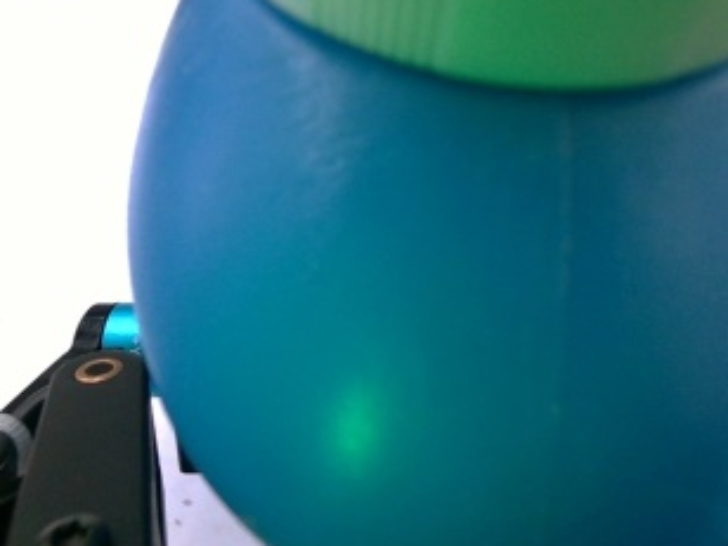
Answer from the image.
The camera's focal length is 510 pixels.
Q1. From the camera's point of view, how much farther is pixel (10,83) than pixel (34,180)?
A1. 44 millimetres

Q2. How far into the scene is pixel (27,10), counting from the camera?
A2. 363 millimetres

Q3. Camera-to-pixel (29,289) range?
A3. 234 millimetres

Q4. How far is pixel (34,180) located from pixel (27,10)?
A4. 185 millimetres

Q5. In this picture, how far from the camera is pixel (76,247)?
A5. 249 millimetres

